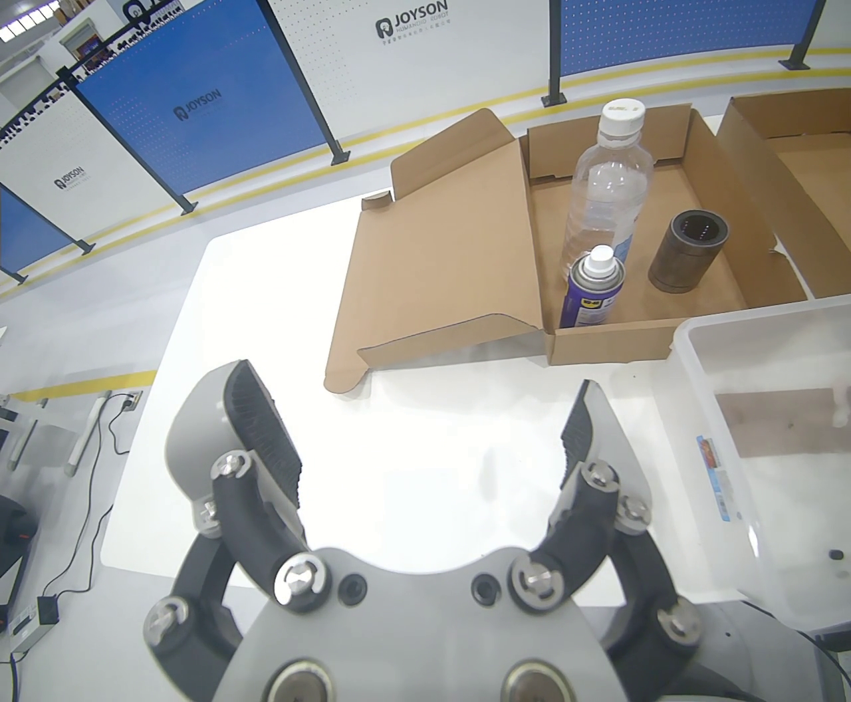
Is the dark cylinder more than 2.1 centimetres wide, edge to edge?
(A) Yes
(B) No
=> A
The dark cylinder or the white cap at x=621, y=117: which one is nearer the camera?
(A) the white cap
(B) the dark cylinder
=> A
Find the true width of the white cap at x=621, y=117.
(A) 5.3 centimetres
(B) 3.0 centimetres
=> B
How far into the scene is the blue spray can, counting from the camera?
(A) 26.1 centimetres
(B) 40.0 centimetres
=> A
